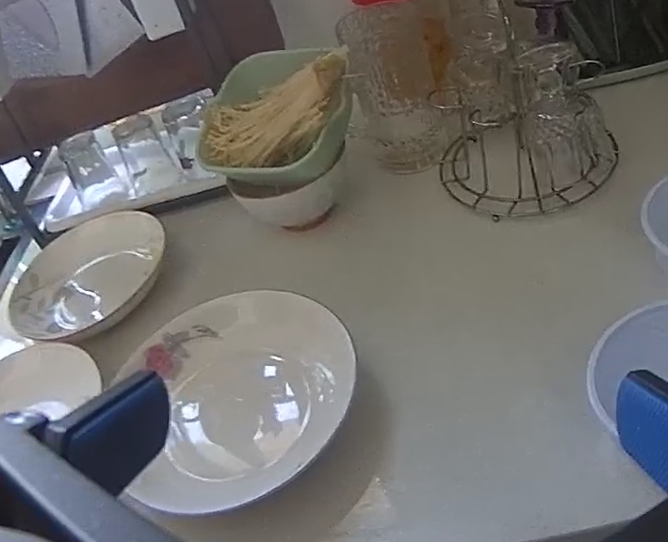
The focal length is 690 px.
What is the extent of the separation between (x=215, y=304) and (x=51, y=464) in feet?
1.610

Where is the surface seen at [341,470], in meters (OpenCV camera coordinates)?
(0.004, 0.135, 0.457)

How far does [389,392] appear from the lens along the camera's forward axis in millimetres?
495

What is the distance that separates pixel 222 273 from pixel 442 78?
0.279m

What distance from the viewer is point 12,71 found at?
0.672 metres

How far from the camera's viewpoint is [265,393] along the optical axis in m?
0.518

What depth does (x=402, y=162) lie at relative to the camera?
0.682 metres

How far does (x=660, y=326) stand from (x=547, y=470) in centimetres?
11.7

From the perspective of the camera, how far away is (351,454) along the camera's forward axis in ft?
1.520

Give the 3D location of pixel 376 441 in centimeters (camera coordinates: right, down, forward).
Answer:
(2.8, 11.7, 46.5)

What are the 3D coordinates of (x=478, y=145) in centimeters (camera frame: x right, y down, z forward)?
(14.5, -12.6, 68.1)

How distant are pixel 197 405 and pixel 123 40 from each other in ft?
1.239

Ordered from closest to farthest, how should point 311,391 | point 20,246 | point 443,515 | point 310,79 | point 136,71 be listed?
1. point 443,515
2. point 311,391
3. point 310,79
4. point 136,71
5. point 20,246

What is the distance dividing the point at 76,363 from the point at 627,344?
0.441 m

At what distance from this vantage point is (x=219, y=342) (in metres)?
0.565

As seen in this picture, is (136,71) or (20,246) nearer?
(136,71)

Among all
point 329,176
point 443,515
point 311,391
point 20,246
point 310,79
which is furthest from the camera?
point 20,246

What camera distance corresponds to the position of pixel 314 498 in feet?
1.461

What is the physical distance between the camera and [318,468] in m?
0.464

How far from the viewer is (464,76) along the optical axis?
0.622m

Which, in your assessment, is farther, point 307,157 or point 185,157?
point 185,157

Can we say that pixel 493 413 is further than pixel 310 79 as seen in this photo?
No

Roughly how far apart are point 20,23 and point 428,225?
18.08 inches
